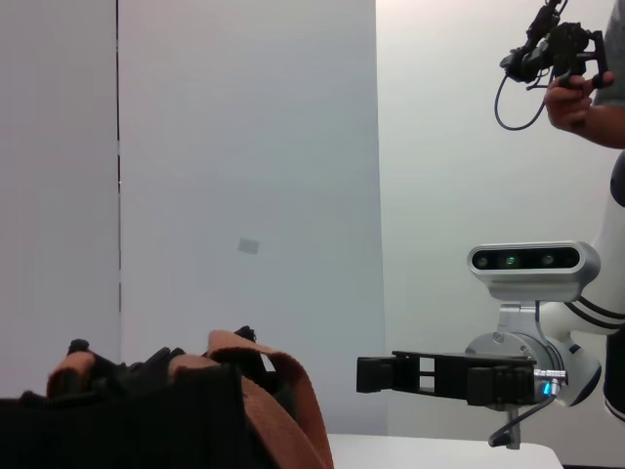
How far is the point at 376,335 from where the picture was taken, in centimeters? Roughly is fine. Roughly 79 centimeters from the viewpoint.
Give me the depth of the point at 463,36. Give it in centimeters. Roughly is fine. It's 197 centimeters away.
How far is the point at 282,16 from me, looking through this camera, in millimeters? 823 millimeters from the camera.
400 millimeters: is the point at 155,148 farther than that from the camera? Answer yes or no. yes
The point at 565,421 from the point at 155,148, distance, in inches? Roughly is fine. Around 64 inches, point to point.
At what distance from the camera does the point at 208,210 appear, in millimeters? The depth is 820 millimeters.
